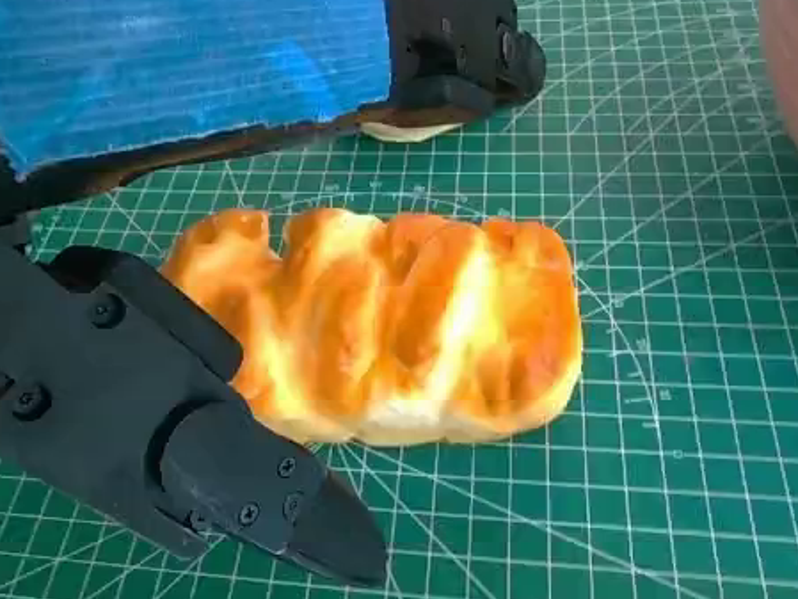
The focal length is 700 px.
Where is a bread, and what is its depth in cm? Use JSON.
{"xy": [381, 324], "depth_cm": 16.3}
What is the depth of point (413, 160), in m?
0.25
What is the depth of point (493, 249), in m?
0.17
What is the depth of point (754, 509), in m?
0.17
